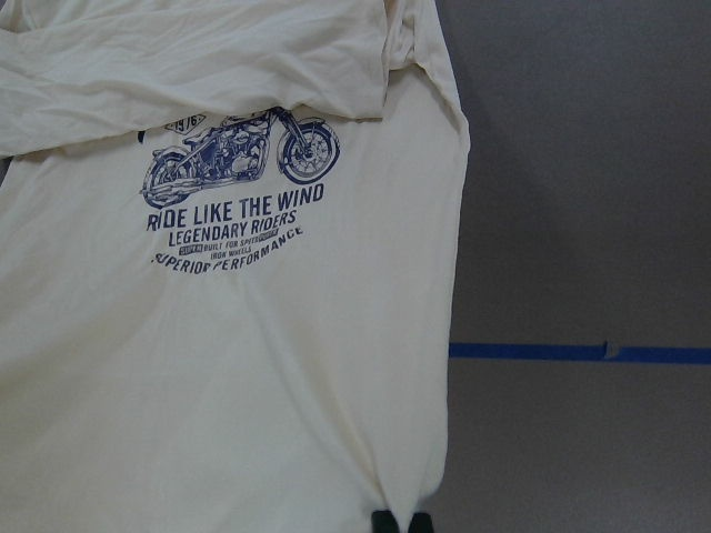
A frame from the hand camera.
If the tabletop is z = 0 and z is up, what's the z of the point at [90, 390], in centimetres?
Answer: 2.9 cm
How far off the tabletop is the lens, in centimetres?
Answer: 36.5 cm
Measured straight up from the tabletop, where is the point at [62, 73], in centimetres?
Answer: 0.0 cm
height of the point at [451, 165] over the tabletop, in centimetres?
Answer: 4.2 cm
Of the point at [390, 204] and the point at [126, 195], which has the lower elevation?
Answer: the point at [126, 195]
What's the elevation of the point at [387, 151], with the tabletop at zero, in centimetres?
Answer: 3.0 cm
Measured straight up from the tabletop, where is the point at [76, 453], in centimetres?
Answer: 3.0 cm
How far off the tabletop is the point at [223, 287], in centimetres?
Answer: 2.1 cm
